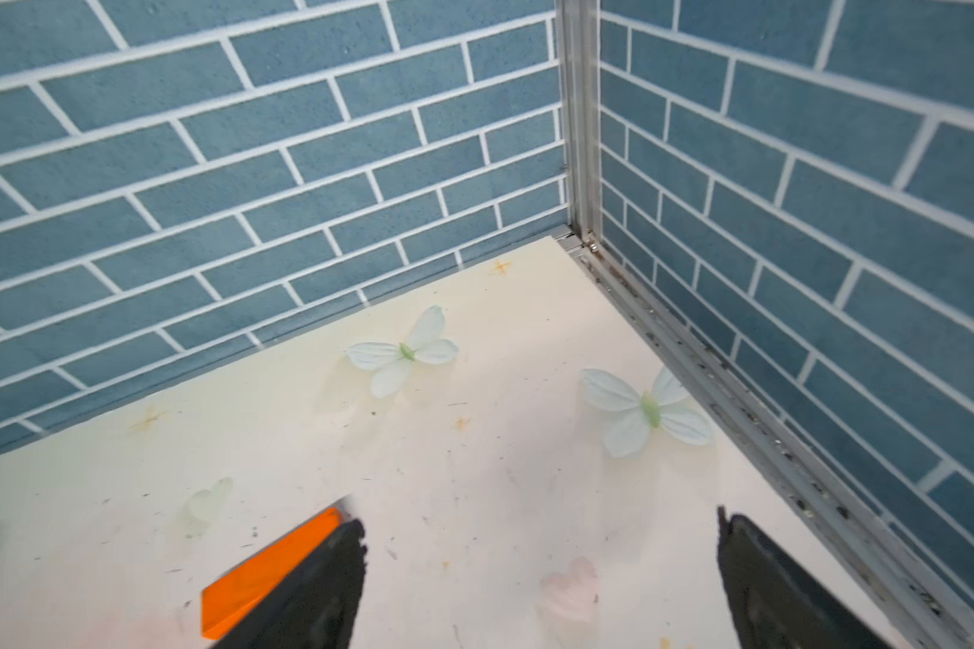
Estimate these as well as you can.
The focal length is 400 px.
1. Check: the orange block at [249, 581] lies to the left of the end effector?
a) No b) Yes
b
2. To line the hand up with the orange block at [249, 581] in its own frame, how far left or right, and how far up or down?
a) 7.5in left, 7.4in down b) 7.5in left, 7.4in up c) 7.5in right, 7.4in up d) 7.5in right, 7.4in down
a
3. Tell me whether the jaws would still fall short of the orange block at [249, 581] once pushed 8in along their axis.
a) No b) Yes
a
